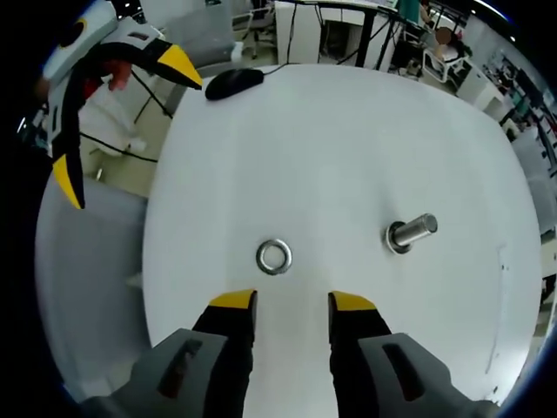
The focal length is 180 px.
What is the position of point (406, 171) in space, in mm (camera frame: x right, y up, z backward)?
(157, 54, -200)

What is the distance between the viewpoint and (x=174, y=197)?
19.9cm

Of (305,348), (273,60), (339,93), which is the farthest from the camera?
(273,60)

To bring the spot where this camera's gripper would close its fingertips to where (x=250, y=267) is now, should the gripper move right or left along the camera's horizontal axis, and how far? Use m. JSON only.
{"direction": "left", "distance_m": 0.038}

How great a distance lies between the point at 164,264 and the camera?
172mm

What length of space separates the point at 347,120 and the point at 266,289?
239mm

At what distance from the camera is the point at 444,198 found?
18.7 cm

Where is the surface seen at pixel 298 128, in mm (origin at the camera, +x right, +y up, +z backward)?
(17, 111, -225)

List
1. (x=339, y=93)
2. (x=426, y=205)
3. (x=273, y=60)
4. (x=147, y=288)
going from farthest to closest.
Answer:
1. (x=273, y=60)
2. (x=339, y=93)
3. (x=426, y=205)
4. (x=147, y=288)

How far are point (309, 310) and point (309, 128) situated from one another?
21.4 centimetres

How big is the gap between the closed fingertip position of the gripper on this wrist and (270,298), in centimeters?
4.3

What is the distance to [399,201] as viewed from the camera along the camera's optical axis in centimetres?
18.7

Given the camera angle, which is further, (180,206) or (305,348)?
(180,206)

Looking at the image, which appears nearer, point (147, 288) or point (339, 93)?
point (147, 288)

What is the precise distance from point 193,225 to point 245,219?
0.061 m

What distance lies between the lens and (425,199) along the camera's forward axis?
7.36 inches

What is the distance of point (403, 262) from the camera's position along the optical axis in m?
0.164

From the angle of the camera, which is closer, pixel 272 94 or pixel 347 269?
pixel 347 269

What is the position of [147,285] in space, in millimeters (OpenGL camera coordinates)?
(-165, -86, -163)

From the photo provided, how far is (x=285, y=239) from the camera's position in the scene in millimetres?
178

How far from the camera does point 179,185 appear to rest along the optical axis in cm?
20.4

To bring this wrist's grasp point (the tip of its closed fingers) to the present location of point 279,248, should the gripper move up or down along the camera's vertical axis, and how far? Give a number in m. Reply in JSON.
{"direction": "up", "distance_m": 0.028}

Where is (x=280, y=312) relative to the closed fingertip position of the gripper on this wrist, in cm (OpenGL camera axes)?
(-0.9, -3.0, -2.9)

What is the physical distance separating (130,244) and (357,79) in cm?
46.8

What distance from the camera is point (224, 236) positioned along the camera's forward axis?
0.181m

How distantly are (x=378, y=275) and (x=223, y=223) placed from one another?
16.8cm

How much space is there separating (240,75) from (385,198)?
294mm
